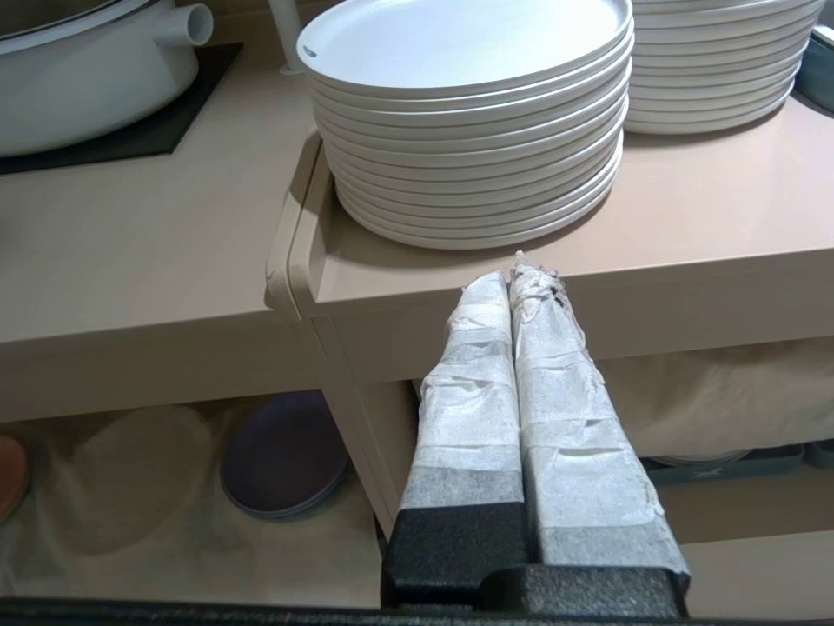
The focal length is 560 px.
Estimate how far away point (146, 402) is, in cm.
46.2
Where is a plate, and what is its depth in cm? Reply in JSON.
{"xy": [415, 49], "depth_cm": 36.3}
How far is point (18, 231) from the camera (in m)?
0.494
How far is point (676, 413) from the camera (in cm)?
63.8
